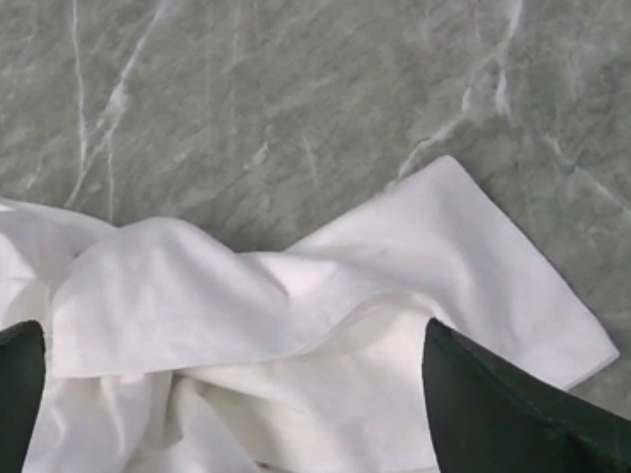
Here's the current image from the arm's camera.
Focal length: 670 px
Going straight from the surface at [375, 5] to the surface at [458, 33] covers 46mm.
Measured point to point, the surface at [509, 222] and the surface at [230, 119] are 155mm apart.
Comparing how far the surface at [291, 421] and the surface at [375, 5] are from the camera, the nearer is the surface at [291, 421].
